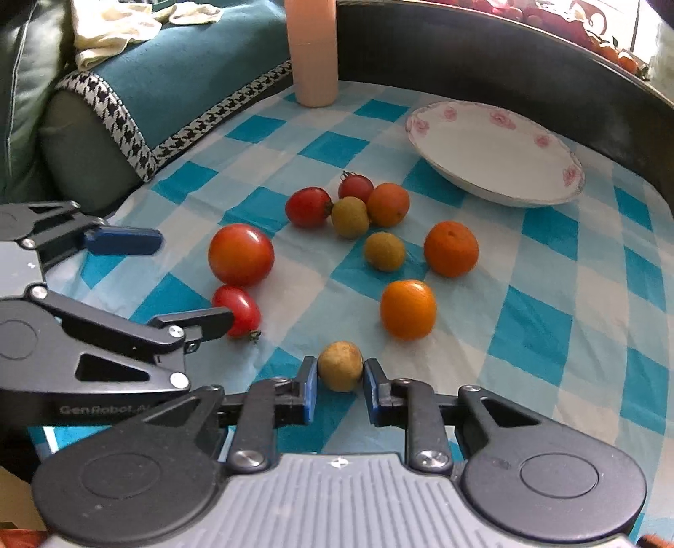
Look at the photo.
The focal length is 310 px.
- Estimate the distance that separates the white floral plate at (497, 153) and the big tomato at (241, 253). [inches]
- 10.4 in
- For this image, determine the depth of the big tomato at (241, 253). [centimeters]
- 17.8 cm
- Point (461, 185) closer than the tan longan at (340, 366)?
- no
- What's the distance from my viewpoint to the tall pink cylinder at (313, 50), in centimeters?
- 28.2 cm
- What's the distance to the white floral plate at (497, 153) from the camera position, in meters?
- 0.266 m
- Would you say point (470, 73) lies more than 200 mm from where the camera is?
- yes
